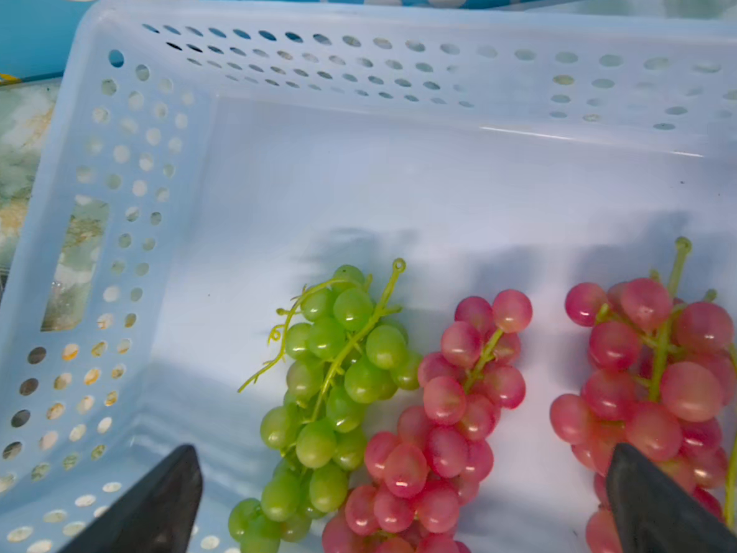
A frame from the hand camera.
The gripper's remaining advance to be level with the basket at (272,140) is 19.2 centimetres.
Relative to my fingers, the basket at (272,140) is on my left.
